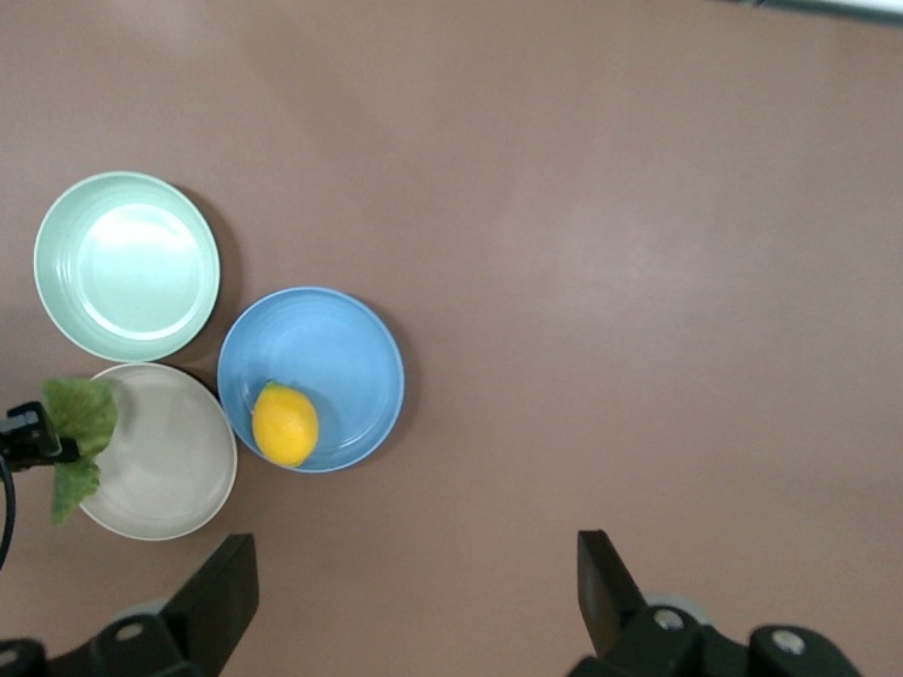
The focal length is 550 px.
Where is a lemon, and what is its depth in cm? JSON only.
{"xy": [285, 422], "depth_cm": 53.5}
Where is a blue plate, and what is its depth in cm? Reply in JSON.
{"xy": [335, 346], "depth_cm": 58.3}
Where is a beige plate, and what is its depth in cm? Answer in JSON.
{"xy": [171, 457], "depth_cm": 60.7}
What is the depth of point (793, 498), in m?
0.584
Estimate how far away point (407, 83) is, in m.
0.562
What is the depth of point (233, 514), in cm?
61.3
